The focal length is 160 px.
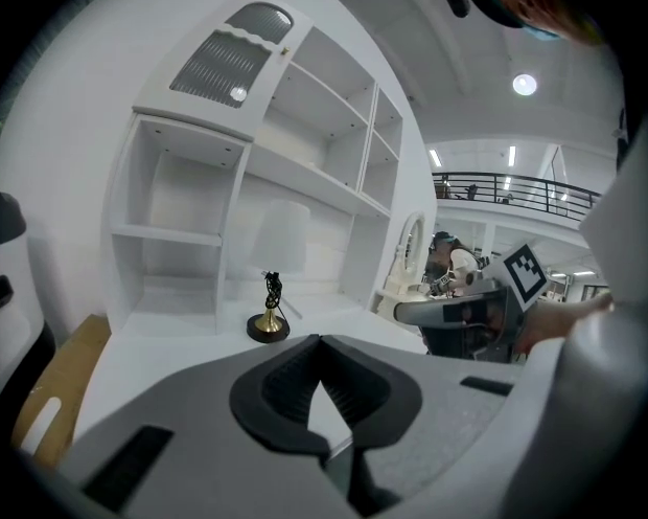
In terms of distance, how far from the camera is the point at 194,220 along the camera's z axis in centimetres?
43.5

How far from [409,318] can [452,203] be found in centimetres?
453.7

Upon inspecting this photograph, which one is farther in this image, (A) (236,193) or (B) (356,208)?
(B) (356,208)

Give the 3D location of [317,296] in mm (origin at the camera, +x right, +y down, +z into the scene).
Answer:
(-35, 195, 810)

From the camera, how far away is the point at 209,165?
1.364 ft

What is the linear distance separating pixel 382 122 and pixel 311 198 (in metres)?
0.682

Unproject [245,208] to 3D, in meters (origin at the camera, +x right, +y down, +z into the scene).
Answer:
(-0.301, -0.195, 0.550)

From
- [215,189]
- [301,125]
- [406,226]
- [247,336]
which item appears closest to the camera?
[247,336]

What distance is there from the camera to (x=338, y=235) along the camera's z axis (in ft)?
2.892

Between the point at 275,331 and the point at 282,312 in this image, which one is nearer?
the point at 275,331

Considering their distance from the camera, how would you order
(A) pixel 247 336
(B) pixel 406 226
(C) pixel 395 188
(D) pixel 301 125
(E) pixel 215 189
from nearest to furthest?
(A) pixel 247 336, (E) pixel 215 189, (D) pixel 301 125, (C) pixel 395 188, (B) pixel 406 226

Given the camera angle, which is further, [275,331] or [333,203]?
[333,203]

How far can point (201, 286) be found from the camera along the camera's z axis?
487mm

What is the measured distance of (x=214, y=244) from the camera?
317 millimetres

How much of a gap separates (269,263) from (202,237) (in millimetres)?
167

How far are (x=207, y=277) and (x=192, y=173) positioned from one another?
0.370m

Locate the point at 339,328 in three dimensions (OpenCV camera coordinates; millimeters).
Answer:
(58, 260, 567)

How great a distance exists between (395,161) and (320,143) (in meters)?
0.400

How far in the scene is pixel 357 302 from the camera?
852 millimetres

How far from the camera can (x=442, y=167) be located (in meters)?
3.321

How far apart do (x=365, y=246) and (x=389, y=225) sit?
0.558 ft

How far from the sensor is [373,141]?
61.0cm

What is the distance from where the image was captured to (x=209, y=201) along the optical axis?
17.68 inches
